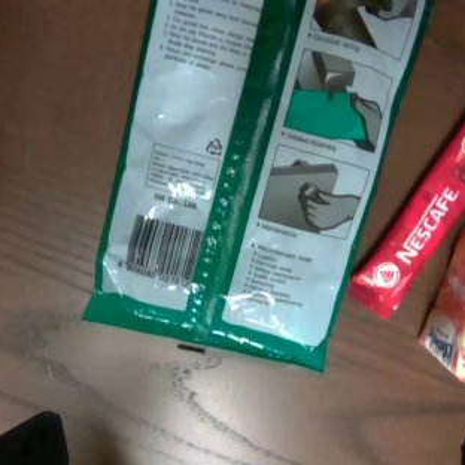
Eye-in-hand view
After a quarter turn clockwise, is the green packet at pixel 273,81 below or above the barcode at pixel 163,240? below
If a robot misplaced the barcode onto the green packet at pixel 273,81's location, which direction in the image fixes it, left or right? left
